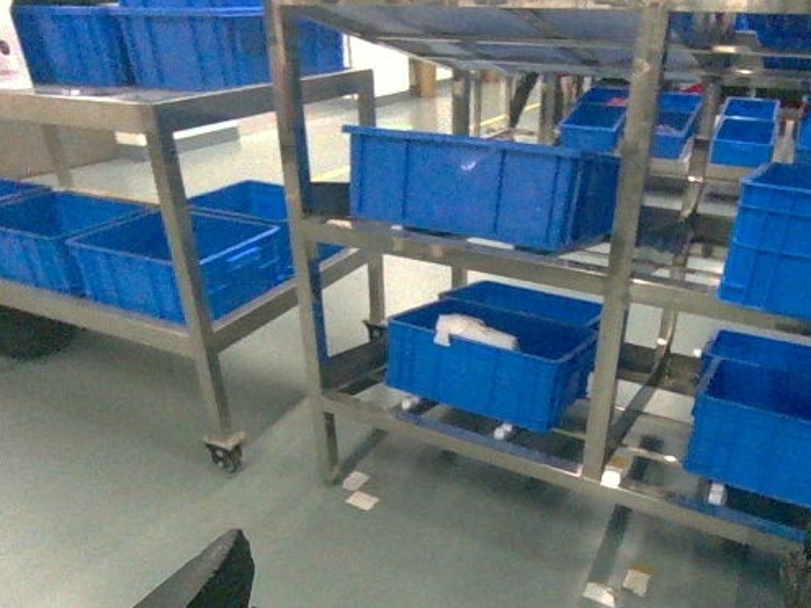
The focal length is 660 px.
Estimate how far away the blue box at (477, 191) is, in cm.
114.3
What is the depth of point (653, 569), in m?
1.455
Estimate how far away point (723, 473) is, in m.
1.284
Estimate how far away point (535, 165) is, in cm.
112.9
